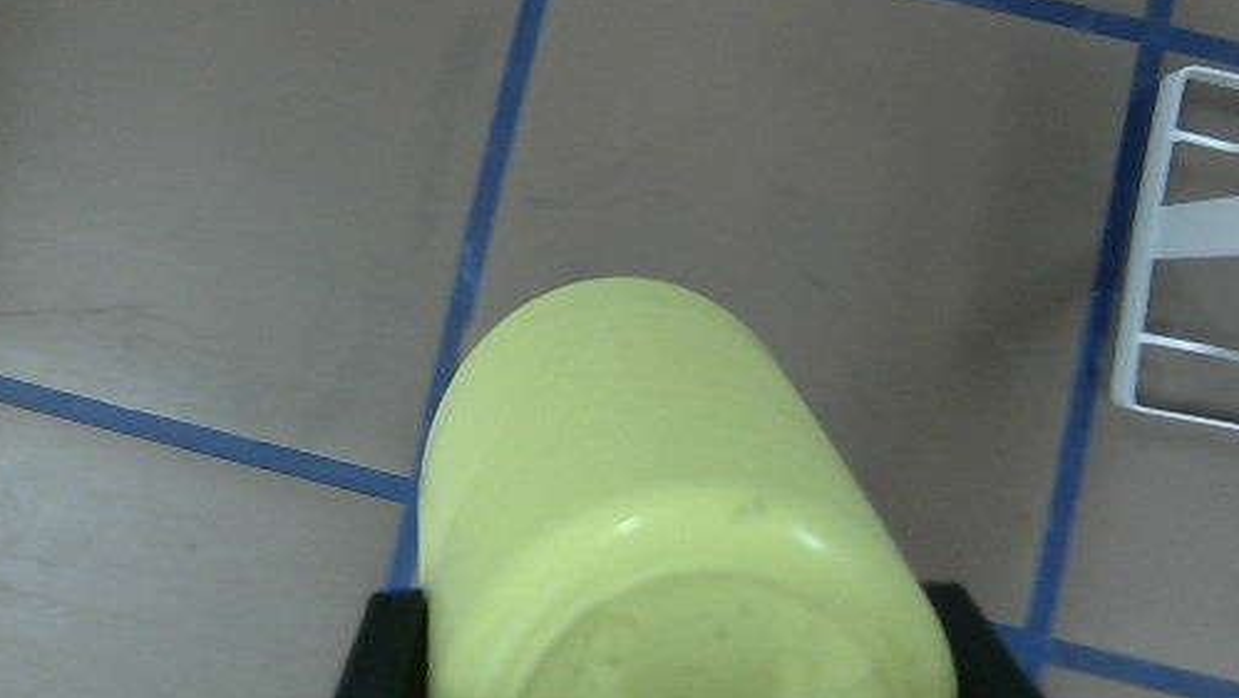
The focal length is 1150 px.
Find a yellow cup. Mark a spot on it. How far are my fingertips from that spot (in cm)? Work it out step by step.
Where the fingertips would meet: at (663, 642), depth ≈ 16.0 cm
Yellow cup: at (686, 629), depth ≈ 12.1 cm
Ahead = object depth − fingertip depth = 12.1 − 16.0 = -3.9 cm
Right of the fingertips ≈ 0.0 cm
Down from the fingertips ≈ -1.5 cm
Distance = √(ahead² + right² + down²) = √((-3.9)² + 0.0² + (-1.5)²) = 4.2 cm
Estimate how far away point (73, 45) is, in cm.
45.6
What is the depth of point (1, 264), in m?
0.452
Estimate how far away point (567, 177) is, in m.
0.448
